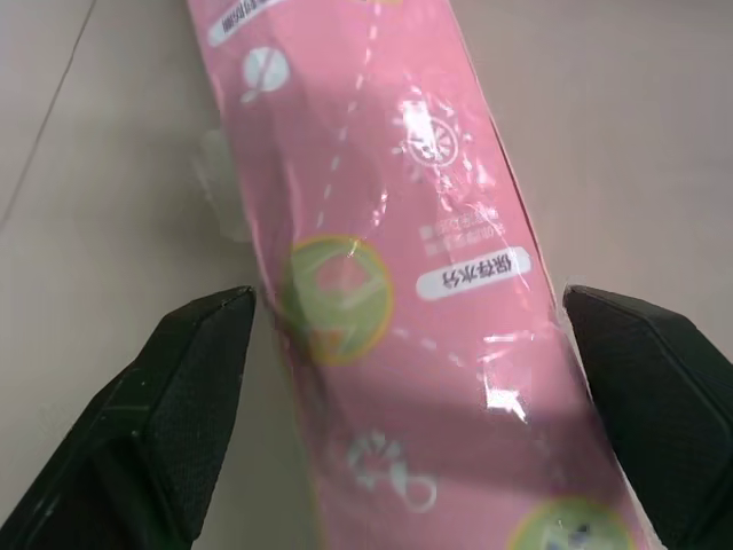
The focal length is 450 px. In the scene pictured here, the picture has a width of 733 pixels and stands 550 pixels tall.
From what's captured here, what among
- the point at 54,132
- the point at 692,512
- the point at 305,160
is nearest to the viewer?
the point at 692,512

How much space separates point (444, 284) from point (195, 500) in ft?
0.174

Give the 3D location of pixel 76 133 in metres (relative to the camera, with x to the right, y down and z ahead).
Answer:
(-0.094, -0.047, 0.145)

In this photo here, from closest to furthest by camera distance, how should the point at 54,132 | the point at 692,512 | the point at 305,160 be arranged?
the point at 692,512, the point at 305,160, the point at 54,132

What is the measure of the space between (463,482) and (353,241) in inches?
1.79

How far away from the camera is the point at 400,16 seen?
0.089m

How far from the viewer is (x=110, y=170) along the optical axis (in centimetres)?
14.1

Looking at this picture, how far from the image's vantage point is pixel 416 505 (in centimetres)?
7.5

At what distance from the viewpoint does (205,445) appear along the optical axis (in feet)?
0.238

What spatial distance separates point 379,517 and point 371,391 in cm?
2.2

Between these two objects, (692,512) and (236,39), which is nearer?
(692,512)

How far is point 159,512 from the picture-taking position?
61mm

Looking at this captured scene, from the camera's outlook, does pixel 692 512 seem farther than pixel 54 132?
No

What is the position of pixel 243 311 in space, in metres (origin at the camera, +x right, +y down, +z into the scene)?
(-0.027, 0.008, 0.099)

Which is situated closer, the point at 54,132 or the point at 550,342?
the point at 550,342

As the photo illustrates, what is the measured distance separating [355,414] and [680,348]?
2.08 inches

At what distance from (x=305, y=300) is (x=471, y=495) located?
44 mm

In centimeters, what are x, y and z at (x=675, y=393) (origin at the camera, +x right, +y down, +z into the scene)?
(4.5, 1.7, 6.5)

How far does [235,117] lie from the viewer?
0.096 metres

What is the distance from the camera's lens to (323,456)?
8.2 centimetres

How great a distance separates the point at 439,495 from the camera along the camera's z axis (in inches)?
2.93

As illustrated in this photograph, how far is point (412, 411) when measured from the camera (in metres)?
0.077
